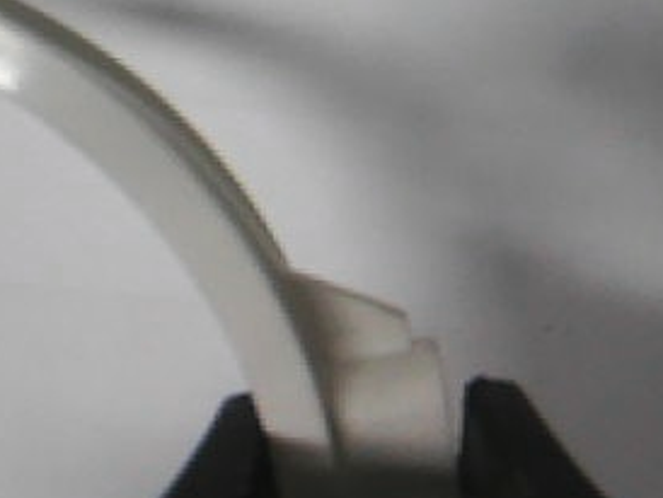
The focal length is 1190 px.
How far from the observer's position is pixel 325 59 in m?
0.18

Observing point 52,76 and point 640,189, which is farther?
point 640,189

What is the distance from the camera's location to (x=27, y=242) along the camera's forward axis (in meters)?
0.19

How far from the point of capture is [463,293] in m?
0.18

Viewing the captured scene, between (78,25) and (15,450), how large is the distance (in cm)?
6.7

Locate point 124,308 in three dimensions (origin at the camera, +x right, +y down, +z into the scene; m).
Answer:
(-0.032, 0.009, 0.187)

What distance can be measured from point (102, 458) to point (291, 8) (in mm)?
76

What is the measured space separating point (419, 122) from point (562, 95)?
0.02 meters

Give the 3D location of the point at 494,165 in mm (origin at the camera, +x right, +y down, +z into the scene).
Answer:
(24, -12, 177)

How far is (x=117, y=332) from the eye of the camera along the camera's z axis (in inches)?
7.39

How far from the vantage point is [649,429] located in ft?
0.58

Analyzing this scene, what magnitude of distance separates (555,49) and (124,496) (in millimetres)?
96

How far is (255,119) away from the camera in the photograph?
0.18 meters

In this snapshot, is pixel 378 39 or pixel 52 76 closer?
pixel 52 76

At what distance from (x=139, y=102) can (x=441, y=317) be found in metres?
0.08

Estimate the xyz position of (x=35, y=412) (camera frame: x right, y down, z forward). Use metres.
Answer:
(-0.046, 0.025, 0.191)

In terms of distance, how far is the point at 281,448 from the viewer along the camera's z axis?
0.10 metres

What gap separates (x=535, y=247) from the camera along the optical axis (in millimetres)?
177

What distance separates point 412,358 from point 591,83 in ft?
0.25

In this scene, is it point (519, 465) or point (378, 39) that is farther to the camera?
point (378, 39)

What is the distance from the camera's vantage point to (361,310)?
0.369 feet
